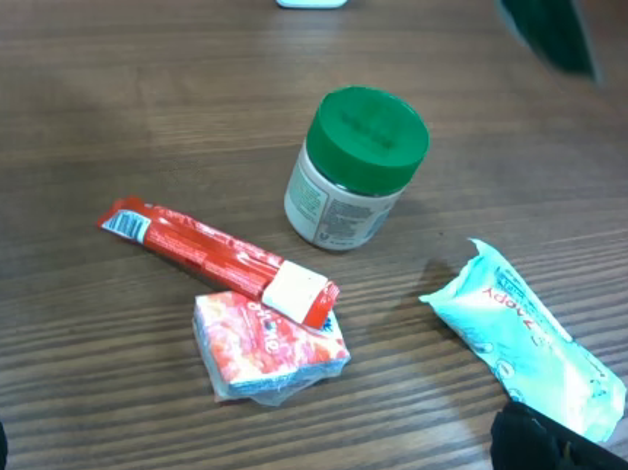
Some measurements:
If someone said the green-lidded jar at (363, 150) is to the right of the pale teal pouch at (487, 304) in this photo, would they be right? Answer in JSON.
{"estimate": "no"}
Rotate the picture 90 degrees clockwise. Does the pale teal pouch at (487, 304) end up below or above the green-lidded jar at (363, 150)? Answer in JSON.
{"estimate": "below"}
